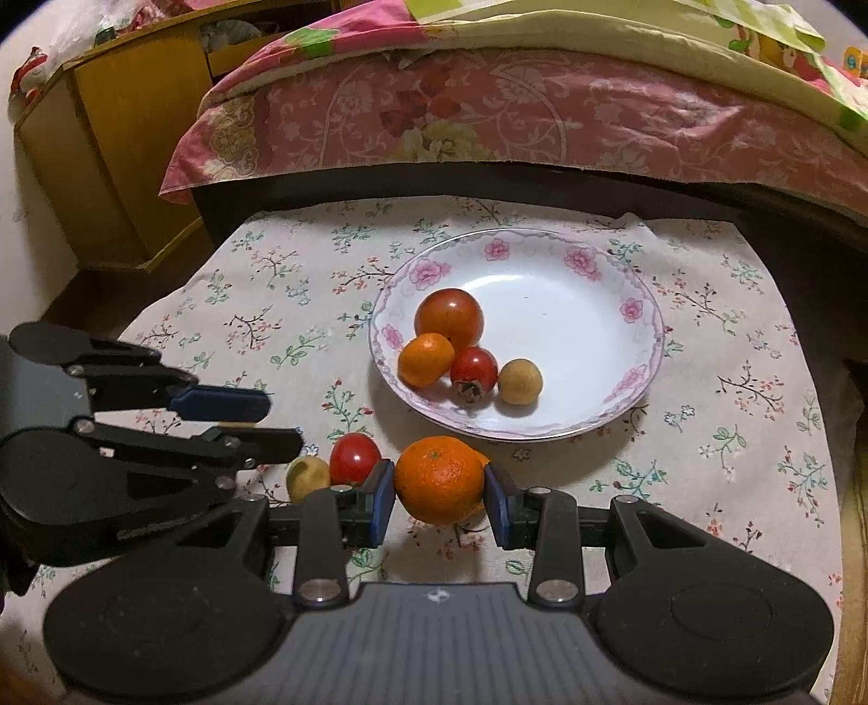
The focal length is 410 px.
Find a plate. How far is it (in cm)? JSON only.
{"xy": [559, 302], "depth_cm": 27.6}
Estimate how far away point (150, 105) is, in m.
0.55
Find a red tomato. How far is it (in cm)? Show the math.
Pixel: (474, 368)
Edges: (453, 387), (495, 359)
Apparent span = sqrt((495 - 453)**2 + (387 - 359)**2) = 50 px
True span ~ 2.8 cm
Distance = focal length * true span / apparent span = 410 * 2.8 / 50 = 23.0 cm
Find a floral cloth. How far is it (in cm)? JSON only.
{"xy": [725, 439], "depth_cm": 19.4}
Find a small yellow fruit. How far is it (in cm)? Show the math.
Pixel: (519, 383)
Edges: (520, 358), (520, 405)
Apparent span = 405 - 358 = 47 px
True span ~ 2.6 cm
Distance = focal length * true span / apparent span = 410 * 2.6 / 47 = 22.7 cm
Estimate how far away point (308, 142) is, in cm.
37.1
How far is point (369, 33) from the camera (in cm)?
26.7
